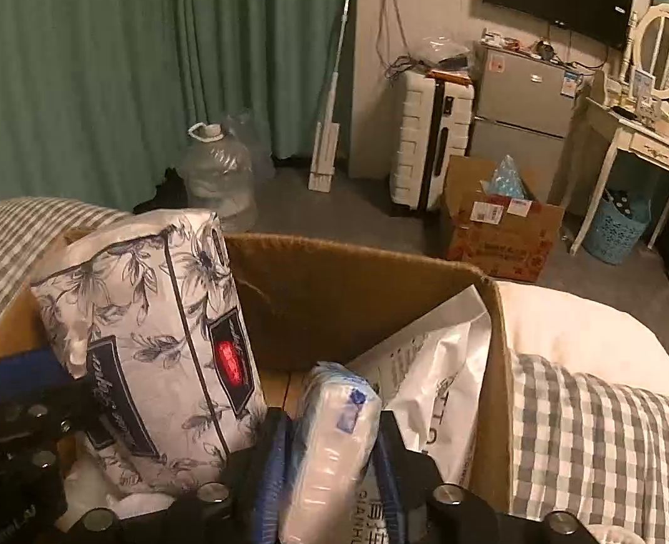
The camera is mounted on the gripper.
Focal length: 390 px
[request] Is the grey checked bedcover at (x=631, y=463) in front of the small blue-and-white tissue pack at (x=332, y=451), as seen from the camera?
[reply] Nope.
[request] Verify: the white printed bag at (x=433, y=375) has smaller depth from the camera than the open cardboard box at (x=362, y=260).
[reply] Yep.
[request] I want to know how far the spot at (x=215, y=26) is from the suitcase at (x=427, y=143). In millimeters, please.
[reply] 1205
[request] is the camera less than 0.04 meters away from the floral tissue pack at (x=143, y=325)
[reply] Nope.
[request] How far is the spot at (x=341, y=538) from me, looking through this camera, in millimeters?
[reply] 95
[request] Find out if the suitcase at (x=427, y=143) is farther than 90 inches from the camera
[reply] Nope.
